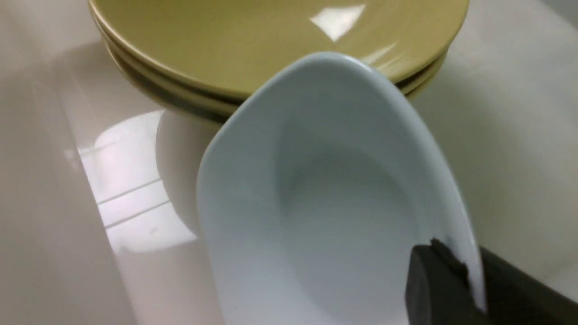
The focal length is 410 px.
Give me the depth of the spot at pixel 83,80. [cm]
I'd say 35.4 cm.

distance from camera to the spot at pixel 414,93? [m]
Looks like 0.252 m.

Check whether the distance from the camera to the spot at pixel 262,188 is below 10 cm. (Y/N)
N.

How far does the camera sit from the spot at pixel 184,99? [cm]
I'd estimate 22.3 cm.

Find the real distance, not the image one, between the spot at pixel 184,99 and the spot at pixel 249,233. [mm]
Best guess: 84 mm.

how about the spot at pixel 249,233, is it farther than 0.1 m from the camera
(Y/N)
Y.

